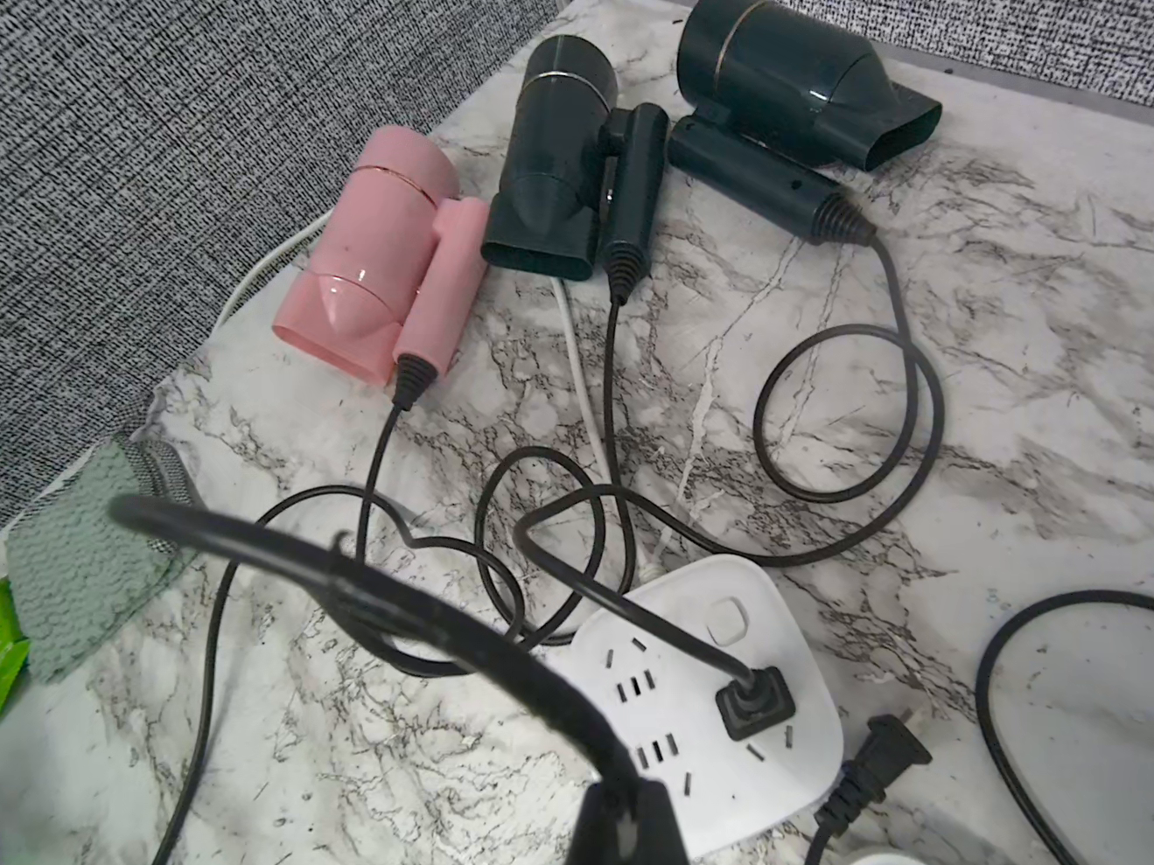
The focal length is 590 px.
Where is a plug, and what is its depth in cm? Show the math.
Location: (892, 749)
Endpoints: (827, 800), (910, 732)
Apparent size = √((910 - 827)² + (800 - 732)²) = 107 px
Real size ≈ 3.9 cm
Depth = focal length · real size / apparent size = 590 · 3.9 / 107 = 21.5 cm
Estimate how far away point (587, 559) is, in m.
0.308
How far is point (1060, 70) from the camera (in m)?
0.378
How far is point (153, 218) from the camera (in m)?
0.470
